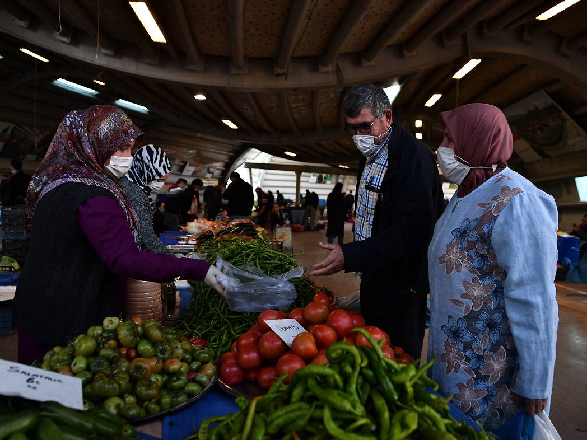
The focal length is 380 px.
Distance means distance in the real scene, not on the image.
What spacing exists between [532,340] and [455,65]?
7543mm

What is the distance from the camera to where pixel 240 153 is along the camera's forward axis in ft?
88.4

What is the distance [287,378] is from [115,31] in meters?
7.54

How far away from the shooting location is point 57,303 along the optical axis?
5.60 feet

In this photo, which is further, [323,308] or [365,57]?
[365,57]

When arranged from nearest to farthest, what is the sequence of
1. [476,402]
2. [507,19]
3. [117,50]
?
[476,402] → [507,19] → [117,50]

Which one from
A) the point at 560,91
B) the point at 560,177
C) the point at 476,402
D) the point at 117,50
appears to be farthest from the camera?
the point at 560,177

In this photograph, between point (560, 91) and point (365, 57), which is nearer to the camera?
point (365, 57)

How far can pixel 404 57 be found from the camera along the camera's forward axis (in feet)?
23.4

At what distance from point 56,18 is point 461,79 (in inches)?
348

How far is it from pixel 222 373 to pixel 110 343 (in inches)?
18.5

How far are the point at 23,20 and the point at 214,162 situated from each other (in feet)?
55.6

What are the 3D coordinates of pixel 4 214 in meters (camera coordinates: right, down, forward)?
(-5.14, -0.10, 6.77)

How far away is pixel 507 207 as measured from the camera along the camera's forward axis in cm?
154

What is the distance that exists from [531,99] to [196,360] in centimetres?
1184

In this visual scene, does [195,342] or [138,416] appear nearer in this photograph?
[138,416]

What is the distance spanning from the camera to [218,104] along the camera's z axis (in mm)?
10900

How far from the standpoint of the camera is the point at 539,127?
37.7 feet

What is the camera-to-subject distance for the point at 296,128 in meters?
12.9

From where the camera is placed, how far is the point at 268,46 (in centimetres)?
709

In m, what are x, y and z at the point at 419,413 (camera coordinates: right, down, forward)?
(0.33, 0.51, 1.01)

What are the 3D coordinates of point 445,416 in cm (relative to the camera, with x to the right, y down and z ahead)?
(43, 55, 109)

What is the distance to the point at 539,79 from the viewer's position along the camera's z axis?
977 centimetres
